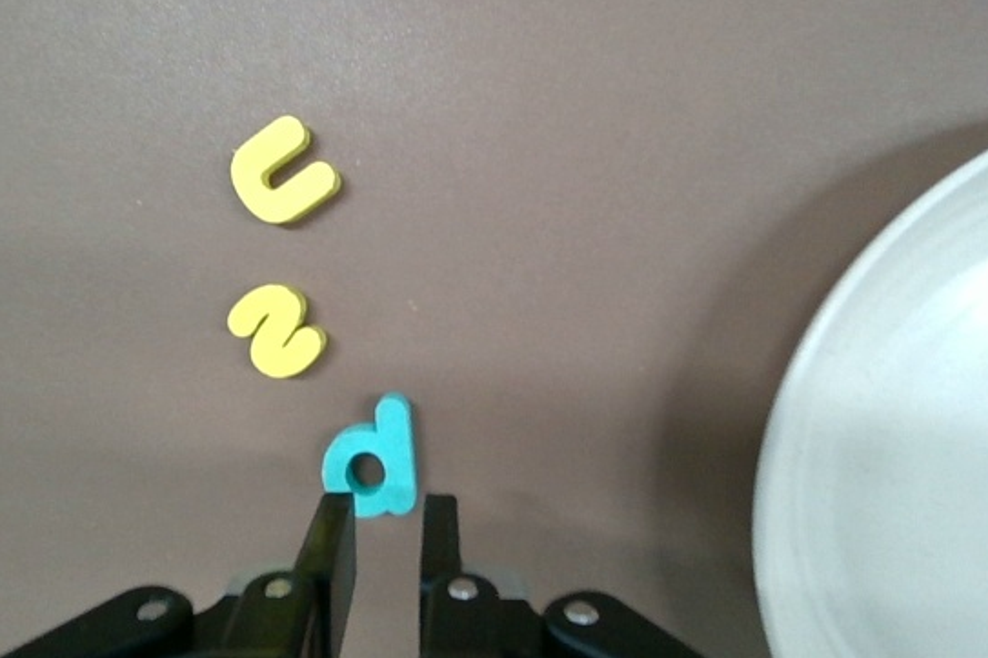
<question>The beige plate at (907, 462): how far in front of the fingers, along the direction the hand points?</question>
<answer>approx. 1.5 centimetres</answer>
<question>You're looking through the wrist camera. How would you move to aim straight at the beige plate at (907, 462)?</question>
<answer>right by 13.1 centimetres, up by 1.2 centimetres</answer>
